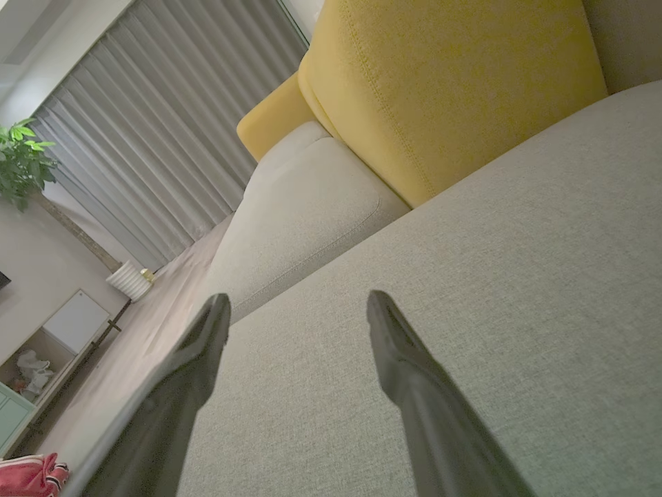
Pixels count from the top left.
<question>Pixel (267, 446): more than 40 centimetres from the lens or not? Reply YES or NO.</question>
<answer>NO.</answer>
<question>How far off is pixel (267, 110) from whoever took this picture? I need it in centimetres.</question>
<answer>Approximately 273.0 centimetres.</answer>
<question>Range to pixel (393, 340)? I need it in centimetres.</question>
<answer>Approximately 8.8 centimetres.</answer>
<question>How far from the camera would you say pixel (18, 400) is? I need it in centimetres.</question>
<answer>Approximately 174.2 centimetres.</answer>
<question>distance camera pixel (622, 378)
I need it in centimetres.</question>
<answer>Approximately 17.3 centimetres.</answer>
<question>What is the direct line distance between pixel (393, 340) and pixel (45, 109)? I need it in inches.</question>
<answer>Approximately 185.7 inches.</answer>
